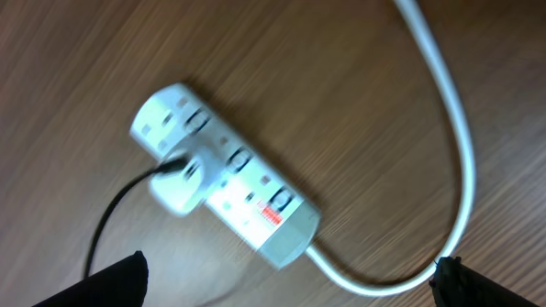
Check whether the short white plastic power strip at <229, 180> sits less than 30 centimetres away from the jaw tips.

Yes

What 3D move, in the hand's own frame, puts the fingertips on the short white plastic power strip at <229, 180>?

5.9 centimetres left / 6.2 centimetres down / 17.6 centimetres forward

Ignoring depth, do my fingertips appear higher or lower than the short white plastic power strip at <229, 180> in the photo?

Lower

